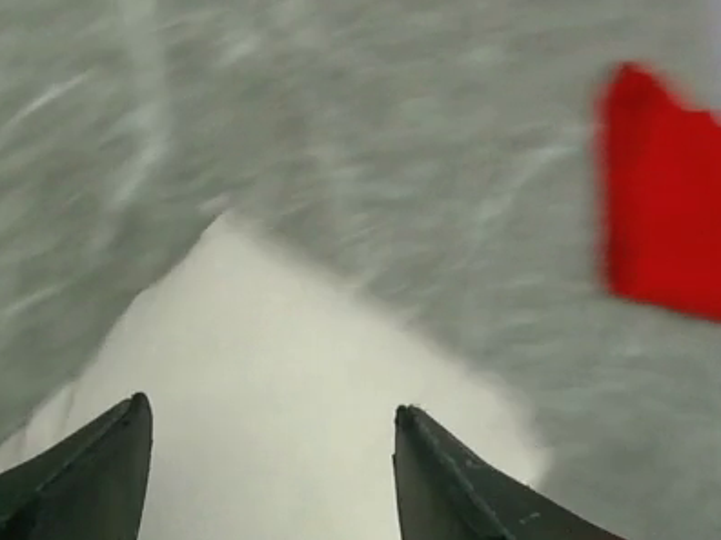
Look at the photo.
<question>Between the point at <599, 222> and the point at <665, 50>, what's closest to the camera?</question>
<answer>the point at <599, 222></answer>
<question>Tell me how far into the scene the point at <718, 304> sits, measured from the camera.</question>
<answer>approximately 69.5 cm</answer>
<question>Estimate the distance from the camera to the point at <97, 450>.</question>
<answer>approximately 10.7 cm</answer>
